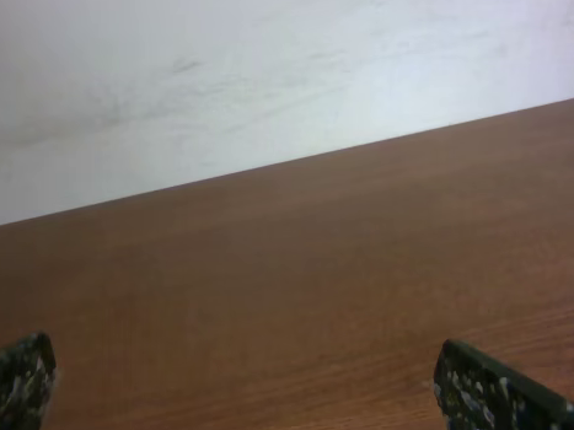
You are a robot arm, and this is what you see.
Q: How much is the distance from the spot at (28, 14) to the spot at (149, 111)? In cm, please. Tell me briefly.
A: About 18.9 cm, straight-line.
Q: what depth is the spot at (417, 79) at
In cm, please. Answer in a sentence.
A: The spot at (417, 79) sits about 60.1 cm away.
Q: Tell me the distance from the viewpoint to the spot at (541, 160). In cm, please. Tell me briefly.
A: Around 50.4 cm.
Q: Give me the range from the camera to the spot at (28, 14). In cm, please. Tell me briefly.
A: Estimated at 48.3 cm.
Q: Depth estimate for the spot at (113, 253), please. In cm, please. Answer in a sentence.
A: It's about 48.3 cm away.
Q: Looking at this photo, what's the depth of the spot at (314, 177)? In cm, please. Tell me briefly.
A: About 57.2 cm.
